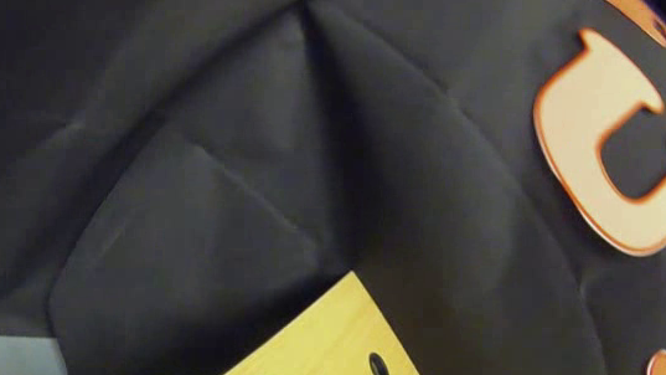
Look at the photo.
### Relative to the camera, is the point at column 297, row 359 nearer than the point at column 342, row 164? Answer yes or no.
Yes.

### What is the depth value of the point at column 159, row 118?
675 millimetres.

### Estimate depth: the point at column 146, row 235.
728 millimetres.

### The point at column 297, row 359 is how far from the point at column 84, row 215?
569 millimetres.

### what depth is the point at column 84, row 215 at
686 millimetres.

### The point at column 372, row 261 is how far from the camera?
708 millimetres.

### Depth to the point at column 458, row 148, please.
627 millimetres.

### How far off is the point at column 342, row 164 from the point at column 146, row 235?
419 millimetres.

